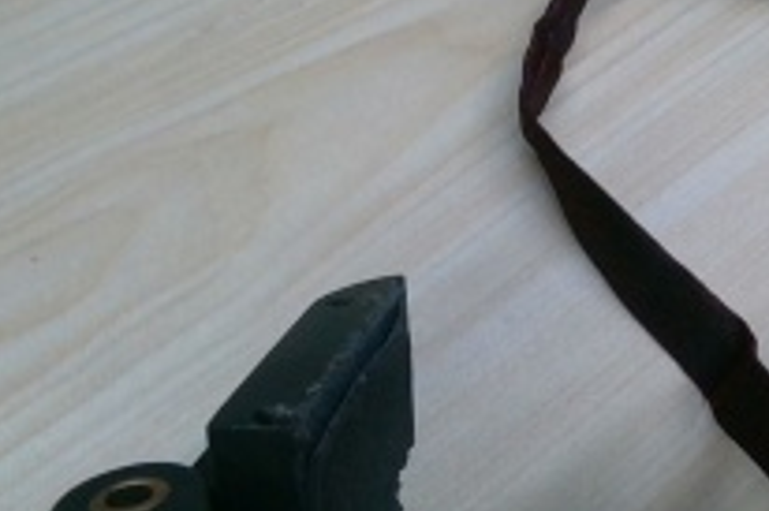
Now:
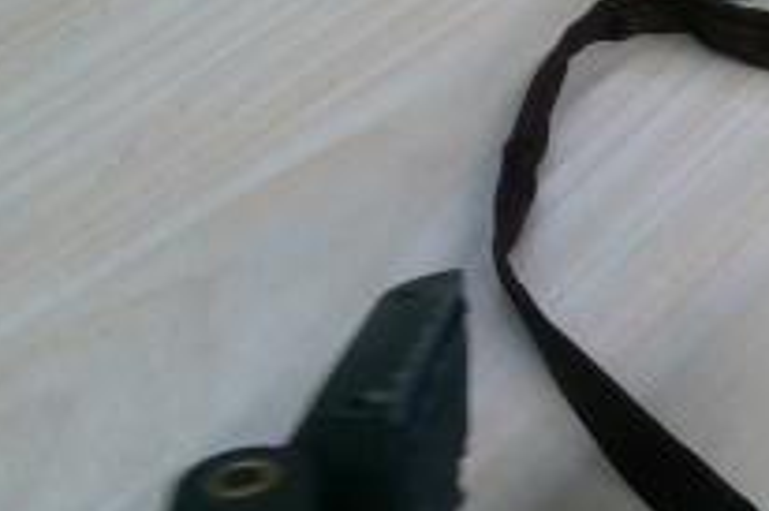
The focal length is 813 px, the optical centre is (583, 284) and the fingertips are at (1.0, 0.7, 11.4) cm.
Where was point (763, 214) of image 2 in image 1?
[765, 106]
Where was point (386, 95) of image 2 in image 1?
out of view
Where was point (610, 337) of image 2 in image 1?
[622, 192]
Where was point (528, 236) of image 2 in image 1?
[554, 107]
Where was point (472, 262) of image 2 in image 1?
[504, 125]
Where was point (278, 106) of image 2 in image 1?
[341, 0]
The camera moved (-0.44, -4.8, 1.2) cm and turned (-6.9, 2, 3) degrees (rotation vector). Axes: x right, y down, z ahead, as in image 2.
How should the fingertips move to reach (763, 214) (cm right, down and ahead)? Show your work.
In image 1: (765, 106)
Lens distortion: small
Without the rotation = (765, 106) rotated by (6.9, -2, -3) degrees = (729, -7)
Disparity in y = -7 - 214 = -221 px
Pixels from centre = -7 - 284 = -291 px
Depth = (focal length · move down - pixels from centre · move ahead) / disparity = (813 · (-4.8) - (-291) · 1.2) / (-221) = (-3902.4 - (-349.2)) / (-221) = -3553.2 / (-221) = 16.1 cm
Right of the camera = (x - centre x) · depth / focal length = (763 - 583) · 16.1 / 813 = 3.6 cm
Down from the camera = (y - centre y) · depth / focal length = (214 - 284) · 16.1 / 813 = -1.4 cm
Offset = (right, down, depth) - fingertips = (3.6, -1.4, 16.1) - (1.0, 0.7, 11.4) = (2.6, -2.1, 4.7) cm
Between the fingers? no
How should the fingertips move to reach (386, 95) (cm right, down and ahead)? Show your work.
In image 1: out of view, so can't triangulate
Depth by eye ≈ 16.5 cm
Right of the camera = (x - centre x) · depth / focal length = (386 - 583) · 16.5 / 813 = -4.0 cm
Down from the camera = (y - centre y) · depth / focal length = (95 - 284) · 16.5 / 813 = -3.8 cm
Offset = (right, down, depth) - fingertips = (-4.0, -3.8, 16.5) - (1.0, 0.7, 11.4) = (-5.0, -4.5, 5.1) cm
Between the fingers? no
